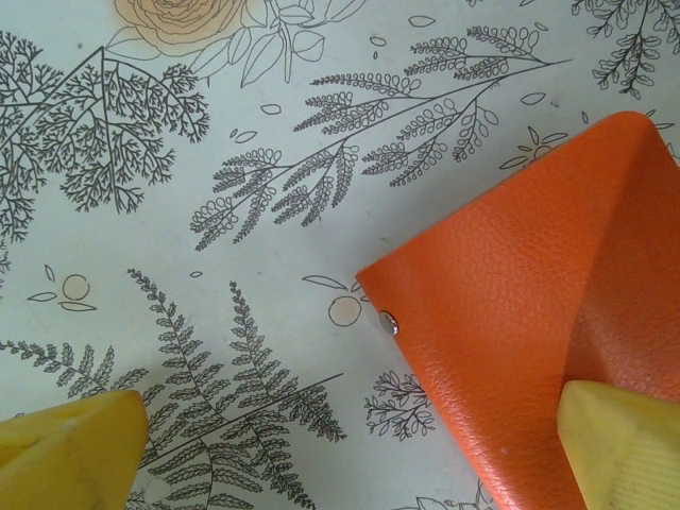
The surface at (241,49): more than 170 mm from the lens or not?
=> No
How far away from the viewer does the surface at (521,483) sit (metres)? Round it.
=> Around 0.09 m.
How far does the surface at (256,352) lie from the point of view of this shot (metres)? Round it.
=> About 0.11 m.
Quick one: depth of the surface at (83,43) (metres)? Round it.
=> About 0.12 m.
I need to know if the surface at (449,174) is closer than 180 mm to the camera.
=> Yes
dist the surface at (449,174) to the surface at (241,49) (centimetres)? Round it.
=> Best guess: 7 cm.
